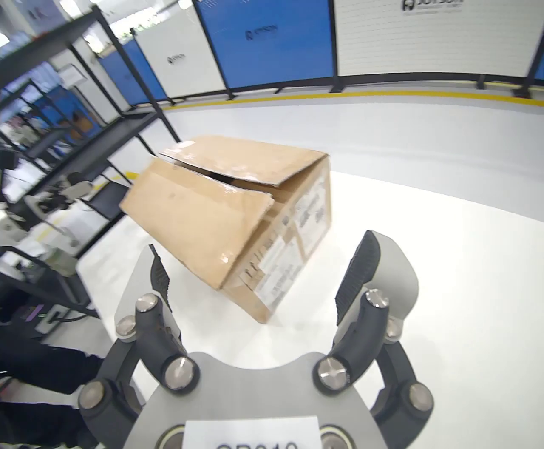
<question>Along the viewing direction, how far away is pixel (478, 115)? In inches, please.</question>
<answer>50.9in</answer>
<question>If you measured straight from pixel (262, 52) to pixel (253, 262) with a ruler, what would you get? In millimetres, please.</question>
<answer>2675mm</answer>
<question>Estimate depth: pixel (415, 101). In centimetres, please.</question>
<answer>160.1cm</answer>
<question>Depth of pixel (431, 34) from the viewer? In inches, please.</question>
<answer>55.3in</answer>
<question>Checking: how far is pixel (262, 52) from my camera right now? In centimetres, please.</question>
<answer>215.9cm</answer>
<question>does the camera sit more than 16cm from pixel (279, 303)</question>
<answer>yes</answer>
